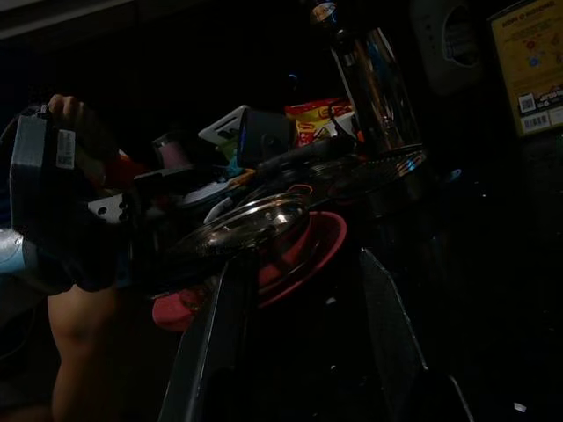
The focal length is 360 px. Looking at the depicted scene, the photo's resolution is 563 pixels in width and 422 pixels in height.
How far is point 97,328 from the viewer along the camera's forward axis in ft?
1.688

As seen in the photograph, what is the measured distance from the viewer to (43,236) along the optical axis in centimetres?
20.2

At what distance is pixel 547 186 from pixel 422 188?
10.6 centimetres

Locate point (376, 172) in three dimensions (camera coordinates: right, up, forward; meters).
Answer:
(0.113, 0.038, 0.414)

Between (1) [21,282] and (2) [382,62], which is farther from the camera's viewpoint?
(2) [382,62]

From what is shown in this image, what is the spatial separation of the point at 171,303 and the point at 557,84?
0.471 metres

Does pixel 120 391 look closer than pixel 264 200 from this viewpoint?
No

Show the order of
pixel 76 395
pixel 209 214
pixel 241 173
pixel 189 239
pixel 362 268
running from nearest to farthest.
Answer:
pixel 362 268
pixel 189 239
pixel 76 395
pixel 209 214
pixel 241 173

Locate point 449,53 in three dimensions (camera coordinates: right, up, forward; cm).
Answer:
(18.4, 16.6, 38.5)

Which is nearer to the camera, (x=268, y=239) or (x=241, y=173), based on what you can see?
(x=268, y=239)

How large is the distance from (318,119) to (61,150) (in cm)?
64.6

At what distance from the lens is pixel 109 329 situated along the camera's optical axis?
1.725 feet

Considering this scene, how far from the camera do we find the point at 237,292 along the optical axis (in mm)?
80

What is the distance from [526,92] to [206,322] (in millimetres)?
469

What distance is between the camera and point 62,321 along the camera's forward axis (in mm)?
514

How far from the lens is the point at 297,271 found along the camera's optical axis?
30.1cm

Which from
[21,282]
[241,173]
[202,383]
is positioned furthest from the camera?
[241,173]

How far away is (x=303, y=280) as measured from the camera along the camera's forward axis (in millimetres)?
281

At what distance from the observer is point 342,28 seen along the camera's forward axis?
1.220 feet

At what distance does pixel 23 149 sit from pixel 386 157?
14.79 inches

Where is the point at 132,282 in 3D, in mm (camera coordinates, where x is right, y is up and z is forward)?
(-109, -57, 263)

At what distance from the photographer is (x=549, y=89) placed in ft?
1.289

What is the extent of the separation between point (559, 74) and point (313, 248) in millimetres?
332
